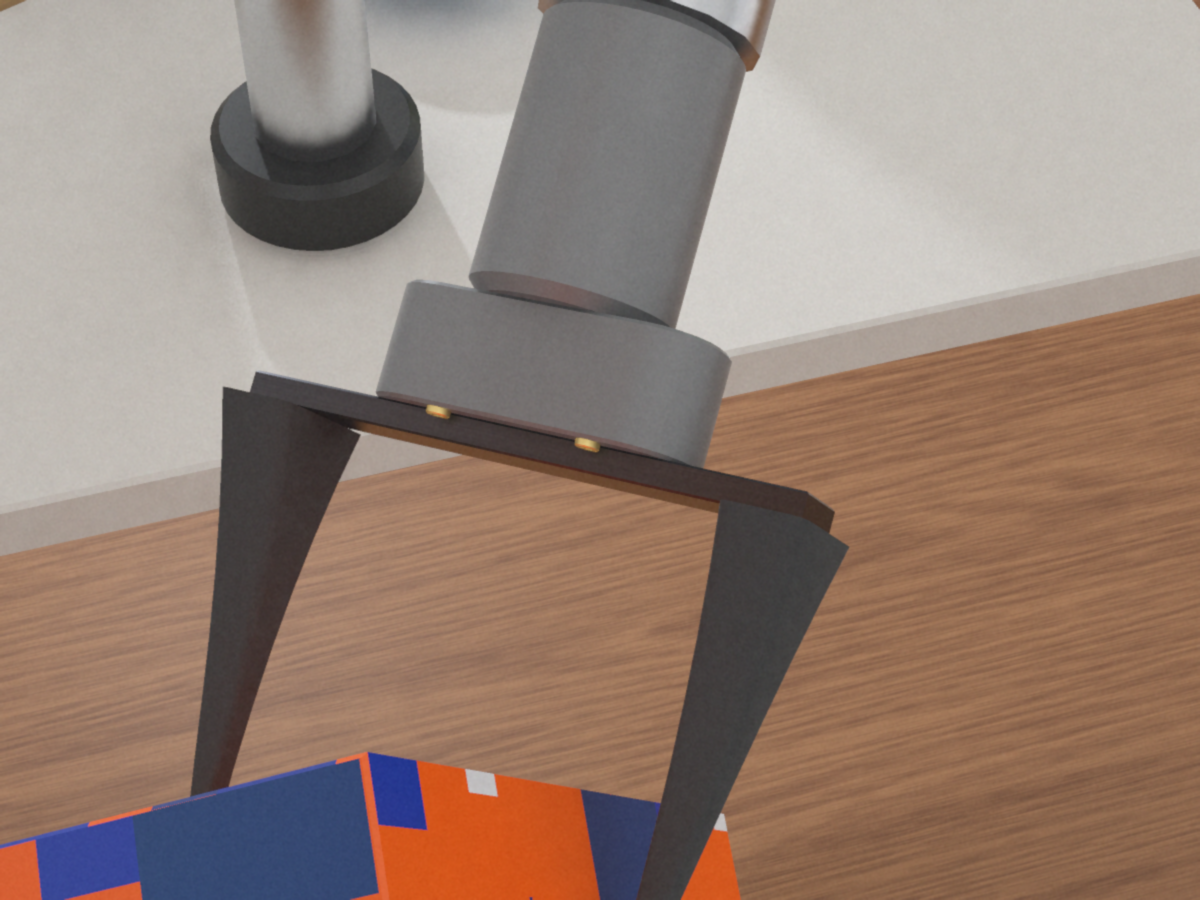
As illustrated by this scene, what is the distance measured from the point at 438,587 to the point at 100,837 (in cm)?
121.6

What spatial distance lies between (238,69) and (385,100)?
0.321ft

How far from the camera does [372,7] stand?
0.943 m

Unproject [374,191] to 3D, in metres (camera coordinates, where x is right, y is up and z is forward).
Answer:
(-0.087, 0.100, 0.827)

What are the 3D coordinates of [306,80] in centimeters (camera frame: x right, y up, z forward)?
(-10.9, 13.7, 79.6)

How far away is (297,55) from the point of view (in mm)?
787

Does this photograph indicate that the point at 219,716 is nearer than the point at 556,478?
Yes

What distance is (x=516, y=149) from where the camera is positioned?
43.4 centimetres

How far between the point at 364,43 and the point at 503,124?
101 millimetres

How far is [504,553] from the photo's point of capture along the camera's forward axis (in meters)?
1.587

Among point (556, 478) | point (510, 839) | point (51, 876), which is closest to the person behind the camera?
point (51, 876)

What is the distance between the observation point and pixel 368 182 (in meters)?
0.824

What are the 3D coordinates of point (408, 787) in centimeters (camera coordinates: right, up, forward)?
(-3.1, -5.5, 34.8)

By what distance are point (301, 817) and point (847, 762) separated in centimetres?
116.5

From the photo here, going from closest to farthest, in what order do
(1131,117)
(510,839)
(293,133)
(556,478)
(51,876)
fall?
(51,876), (510,839), (293,133), (1131,117), (556,478)

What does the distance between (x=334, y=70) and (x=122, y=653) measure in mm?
820

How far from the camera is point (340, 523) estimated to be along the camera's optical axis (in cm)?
160.4

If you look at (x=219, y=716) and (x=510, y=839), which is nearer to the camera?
(x=510, y=839)

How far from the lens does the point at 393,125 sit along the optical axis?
841mm

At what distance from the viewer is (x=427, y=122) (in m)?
0.895

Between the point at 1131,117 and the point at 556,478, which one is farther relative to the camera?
the point at 556,478

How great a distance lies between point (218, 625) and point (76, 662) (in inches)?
43.96

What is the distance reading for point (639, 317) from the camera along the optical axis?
427 millimetres
